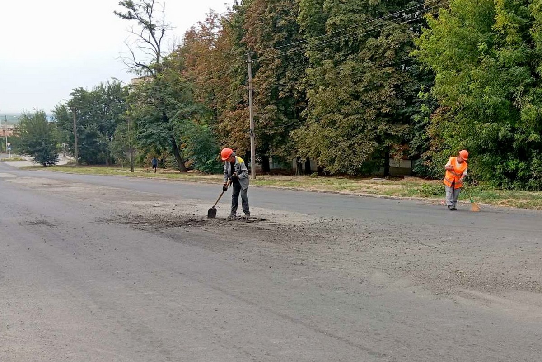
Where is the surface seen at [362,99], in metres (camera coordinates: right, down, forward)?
(5.88, -5.21, 29.92)

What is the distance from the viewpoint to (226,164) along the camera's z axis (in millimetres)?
11898

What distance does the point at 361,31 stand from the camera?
30.1m

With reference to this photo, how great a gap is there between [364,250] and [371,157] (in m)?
24.1

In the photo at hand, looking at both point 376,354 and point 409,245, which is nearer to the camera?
point 376,354

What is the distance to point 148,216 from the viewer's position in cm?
1263

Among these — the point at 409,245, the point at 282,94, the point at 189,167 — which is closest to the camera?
the point at 409,245

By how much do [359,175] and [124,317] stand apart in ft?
94.2

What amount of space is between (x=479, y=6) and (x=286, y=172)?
2481 centimetres

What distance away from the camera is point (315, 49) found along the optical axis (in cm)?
3281

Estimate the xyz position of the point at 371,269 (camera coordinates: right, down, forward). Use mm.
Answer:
(1421, 1249, 6621)

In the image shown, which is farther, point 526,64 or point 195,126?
point 195,126

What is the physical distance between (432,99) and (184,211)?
20.0 m

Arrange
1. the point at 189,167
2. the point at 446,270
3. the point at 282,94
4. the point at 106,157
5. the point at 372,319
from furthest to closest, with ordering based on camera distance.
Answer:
the point at 106,157 → the point at 189,167 → the point at 282,94 → the point at 446,270 → the point at 372,319

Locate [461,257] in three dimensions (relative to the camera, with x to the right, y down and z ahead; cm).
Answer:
(293, 118, 719)

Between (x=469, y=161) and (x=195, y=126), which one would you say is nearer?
(x=469, y=161)

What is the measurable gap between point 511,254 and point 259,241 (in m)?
4.22

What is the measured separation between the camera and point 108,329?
179 inches

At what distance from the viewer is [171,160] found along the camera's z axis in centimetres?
5238

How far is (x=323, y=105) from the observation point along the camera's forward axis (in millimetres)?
31047

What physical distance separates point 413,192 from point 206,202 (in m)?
7.50

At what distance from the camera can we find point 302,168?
132ft

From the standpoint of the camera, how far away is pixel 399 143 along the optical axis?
30.3 metres
